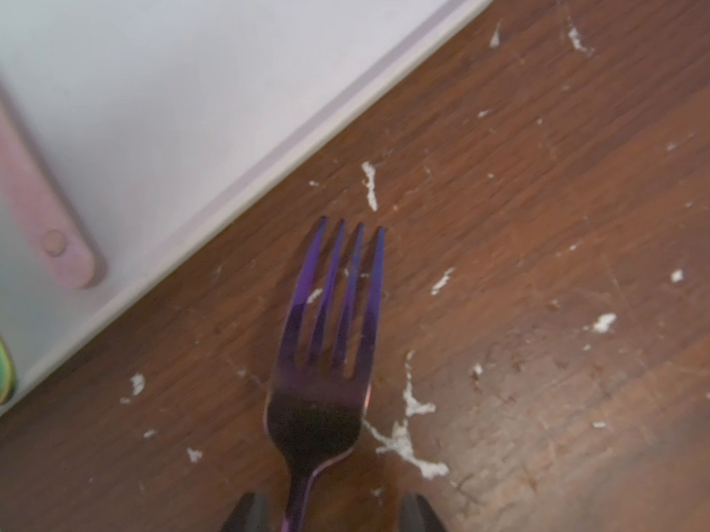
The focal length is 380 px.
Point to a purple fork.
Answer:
[324,380]

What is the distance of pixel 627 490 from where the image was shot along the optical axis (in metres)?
0.111

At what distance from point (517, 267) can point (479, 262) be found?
11 millimetres

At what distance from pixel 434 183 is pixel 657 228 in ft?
0.213

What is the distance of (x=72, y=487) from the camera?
101 mm

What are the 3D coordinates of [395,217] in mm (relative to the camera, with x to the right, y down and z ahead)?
(11, -13, 115)

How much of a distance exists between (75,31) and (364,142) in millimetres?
92

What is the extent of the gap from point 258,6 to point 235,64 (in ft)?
0.060

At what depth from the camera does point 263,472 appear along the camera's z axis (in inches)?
4.08

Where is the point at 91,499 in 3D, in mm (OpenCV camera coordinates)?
(-74, 61, 101)

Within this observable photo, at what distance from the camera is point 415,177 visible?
11.6 centimetres

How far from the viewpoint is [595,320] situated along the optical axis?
115 millimetres

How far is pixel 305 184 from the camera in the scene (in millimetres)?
114

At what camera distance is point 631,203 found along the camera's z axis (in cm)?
11.8

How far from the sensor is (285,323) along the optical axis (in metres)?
0.104
